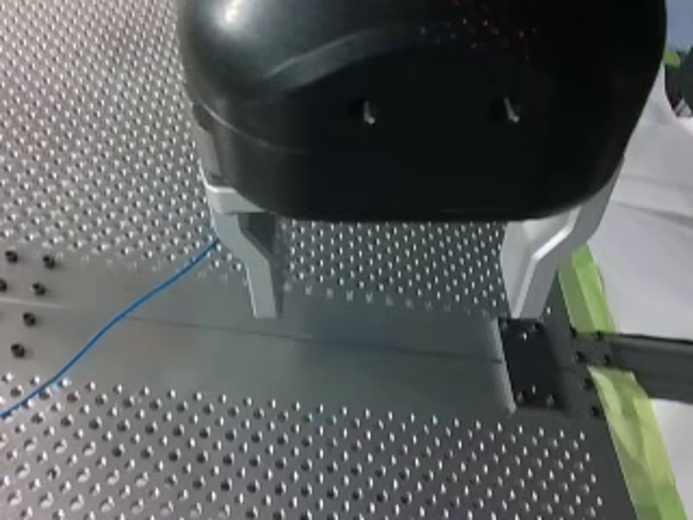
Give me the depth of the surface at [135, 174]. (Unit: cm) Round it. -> Around 66 centimetres.
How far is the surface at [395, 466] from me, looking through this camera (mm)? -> It's 522 millimetres away.
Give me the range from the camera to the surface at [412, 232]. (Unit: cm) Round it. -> Maybe 70 centimetres.
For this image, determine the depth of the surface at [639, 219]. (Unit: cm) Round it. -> Somewhere near 82 centimetres.
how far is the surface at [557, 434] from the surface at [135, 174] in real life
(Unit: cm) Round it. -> Looks like 47 centimetres.
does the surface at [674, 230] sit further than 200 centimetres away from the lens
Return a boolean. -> False
